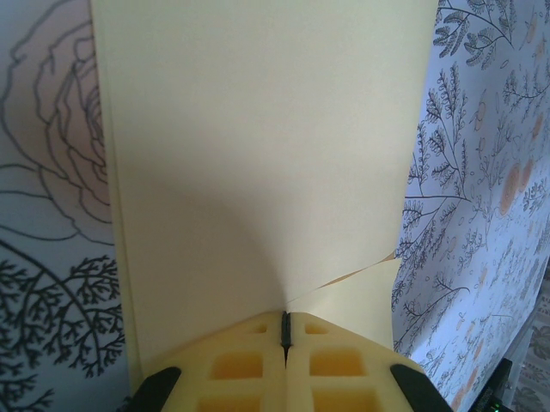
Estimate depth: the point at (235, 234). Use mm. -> 76 millimetres
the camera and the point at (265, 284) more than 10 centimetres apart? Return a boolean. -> false
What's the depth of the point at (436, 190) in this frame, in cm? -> 14.7 centimetres
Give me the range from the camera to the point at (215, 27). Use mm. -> 60 millimetres
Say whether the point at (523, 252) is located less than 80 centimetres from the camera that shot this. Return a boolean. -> true
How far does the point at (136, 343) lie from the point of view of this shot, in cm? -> 6.5 centimetres
